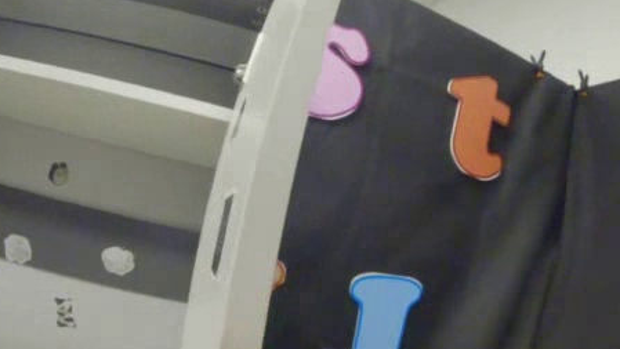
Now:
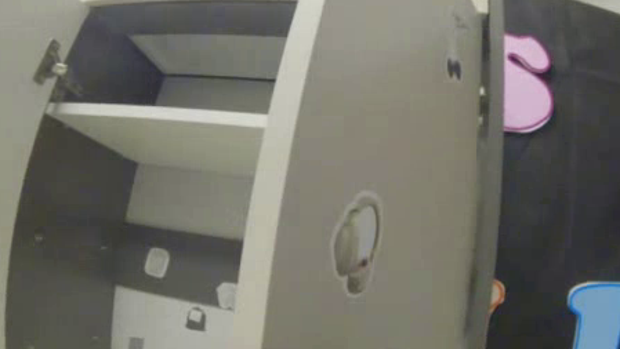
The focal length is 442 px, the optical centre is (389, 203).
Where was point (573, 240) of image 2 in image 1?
[360, 230]
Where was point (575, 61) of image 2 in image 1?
[395, 59]
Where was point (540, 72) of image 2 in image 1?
[357, 64]
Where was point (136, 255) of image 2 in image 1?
out of view
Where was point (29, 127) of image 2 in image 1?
out of view
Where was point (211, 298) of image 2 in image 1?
out of view
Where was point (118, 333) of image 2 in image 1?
out of view
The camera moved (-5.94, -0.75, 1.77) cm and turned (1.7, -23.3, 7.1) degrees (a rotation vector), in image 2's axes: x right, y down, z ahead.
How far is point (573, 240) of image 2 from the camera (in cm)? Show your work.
Same point in image 1: (360, 230)
Lens distortion: too large to triangulate
Estimated depth: about 80.5 cm
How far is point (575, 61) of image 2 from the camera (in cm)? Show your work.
Same point in image 1: (395, 59)
Lens distortion: too large to triangulate
Estimated depth: about 85.2 cm
